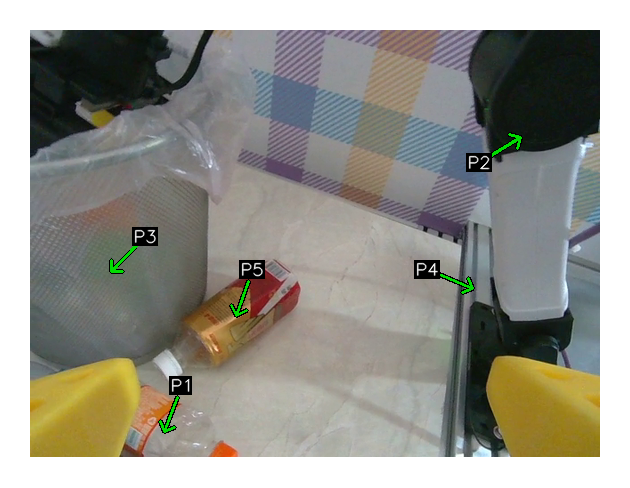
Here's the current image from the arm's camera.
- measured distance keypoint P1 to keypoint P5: 5 in
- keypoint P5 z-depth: 15 in
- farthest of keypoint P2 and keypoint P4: Keypoint P4
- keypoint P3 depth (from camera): 11 in
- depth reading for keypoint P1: 12 in
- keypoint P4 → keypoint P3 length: 20 in
